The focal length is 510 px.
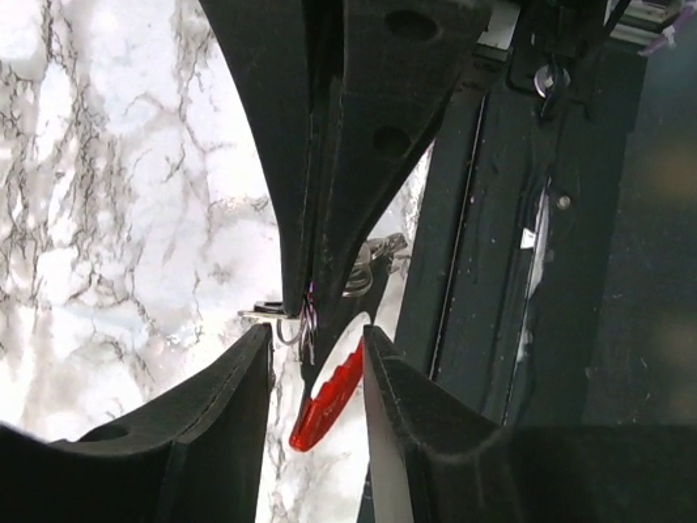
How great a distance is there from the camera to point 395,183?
12.5cm

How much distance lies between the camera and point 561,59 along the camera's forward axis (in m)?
0.417

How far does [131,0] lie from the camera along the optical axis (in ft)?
1.286

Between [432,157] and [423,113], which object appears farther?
[432,157]

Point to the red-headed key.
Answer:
[324,408]

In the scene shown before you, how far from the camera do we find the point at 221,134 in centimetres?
39.4

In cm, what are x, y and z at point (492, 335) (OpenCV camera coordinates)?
(11.4, 5.9, 40.9)

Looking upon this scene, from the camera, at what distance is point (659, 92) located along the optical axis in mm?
434

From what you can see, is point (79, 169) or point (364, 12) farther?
point (79, 169)

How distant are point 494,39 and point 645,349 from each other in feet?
1.276

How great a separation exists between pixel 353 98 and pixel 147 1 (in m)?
0.374

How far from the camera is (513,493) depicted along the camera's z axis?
0.033m

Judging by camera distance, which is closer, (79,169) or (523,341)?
(79,169)

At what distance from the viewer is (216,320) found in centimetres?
38.6

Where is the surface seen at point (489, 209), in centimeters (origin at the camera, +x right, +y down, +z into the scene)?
(11.4, -4.1, 41.6)

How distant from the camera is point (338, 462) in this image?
0.390m

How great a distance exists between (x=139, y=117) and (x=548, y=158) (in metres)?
0.326

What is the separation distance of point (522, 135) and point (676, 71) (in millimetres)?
149
